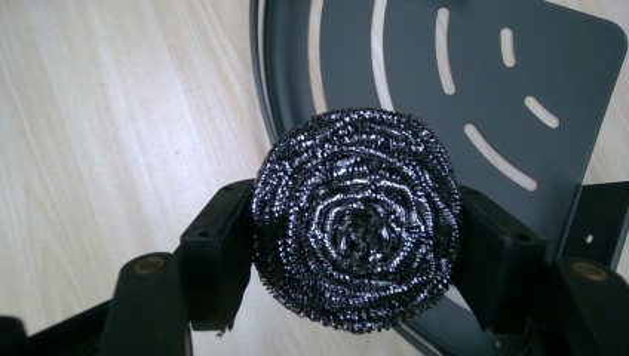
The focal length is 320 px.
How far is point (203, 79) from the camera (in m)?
0.209
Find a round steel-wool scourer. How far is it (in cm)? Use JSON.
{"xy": [356, 203], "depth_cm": 6.7}
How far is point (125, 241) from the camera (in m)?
0.205
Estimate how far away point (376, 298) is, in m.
0.070
